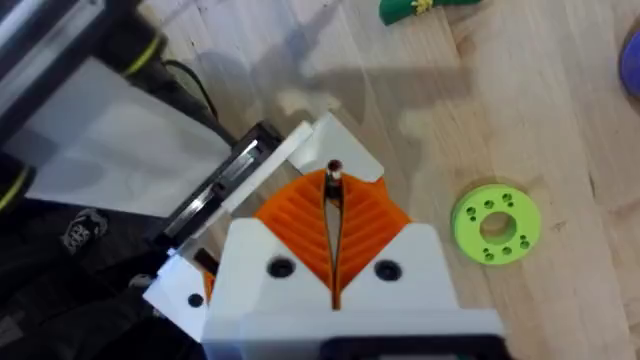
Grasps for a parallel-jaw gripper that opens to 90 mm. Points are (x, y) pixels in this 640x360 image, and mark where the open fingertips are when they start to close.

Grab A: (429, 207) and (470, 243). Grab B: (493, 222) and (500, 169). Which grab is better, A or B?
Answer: B

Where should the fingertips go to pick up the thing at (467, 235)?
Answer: [[453, 253], [488, 223]]

